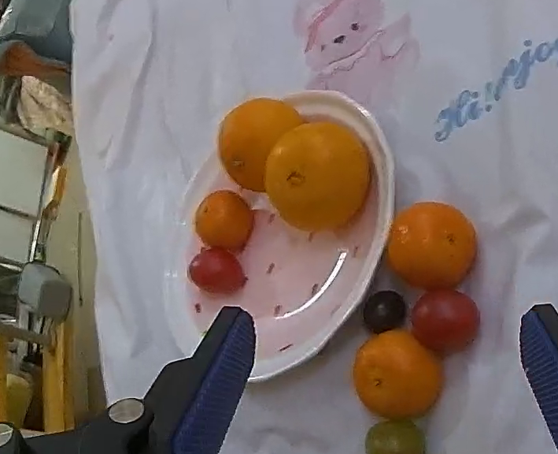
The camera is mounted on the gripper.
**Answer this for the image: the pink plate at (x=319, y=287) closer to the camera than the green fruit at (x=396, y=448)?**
No

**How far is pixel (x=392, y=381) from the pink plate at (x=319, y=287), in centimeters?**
9.1 cm

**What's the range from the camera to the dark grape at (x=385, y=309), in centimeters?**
24.1 cm

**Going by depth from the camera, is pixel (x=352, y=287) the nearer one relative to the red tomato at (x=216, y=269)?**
Yes

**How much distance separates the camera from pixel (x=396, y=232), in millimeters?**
229 mm

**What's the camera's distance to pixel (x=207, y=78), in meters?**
0.438 m

